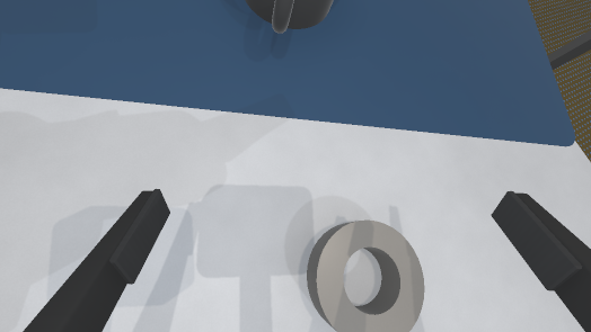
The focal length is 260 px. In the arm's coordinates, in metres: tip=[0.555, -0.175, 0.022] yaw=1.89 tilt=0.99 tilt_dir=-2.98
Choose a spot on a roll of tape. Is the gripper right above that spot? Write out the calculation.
Roll of tape: at (393, 292)
Going straight down, the gripper lands at: (288, 219)
Offset right in the picture ≈ 0.055 m
Offset up in the picture ≈ -0.037 m
Picture right, in the arm's axes = (cos(yaw), sin(yaw)) = (cos(1.89), sin(1.89)) = (-0.314, 0.949)
Picture up, in the arm's axes = (-sin(yaw), cos(yaw)) = (-0.949, -0.314)
Move = offset right × picture right + offset up × picture up = 0.055 × (-0.314, 0.949) + (-0.037) × (-0.949, -0.314) = (0.018, 0.064) m
Target = tip + move = (0.555, -0.175) + (0.018, 0.064) = (0.573, -0.111) m
Distance to move = √(0.018² + 0.064²) = 0.066 m
Lined up (within 0.02 m)? 0.066 ≥ 0.02, so no
